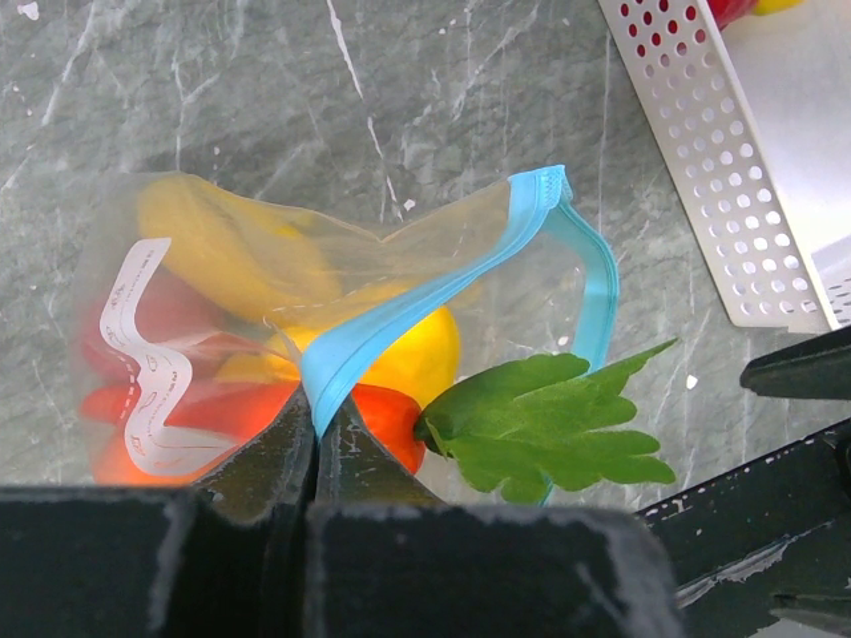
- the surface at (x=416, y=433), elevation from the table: 15cm
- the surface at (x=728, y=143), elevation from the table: 6cm
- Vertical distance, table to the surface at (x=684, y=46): 6cm
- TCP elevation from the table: 22cm
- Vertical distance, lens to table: 37cm
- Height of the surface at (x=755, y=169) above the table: 7cm
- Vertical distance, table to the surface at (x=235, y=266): 2cm
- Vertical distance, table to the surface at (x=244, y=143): 0cm
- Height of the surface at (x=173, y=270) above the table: 2cm
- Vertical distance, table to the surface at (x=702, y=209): 2cm
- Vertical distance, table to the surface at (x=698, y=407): 0cm
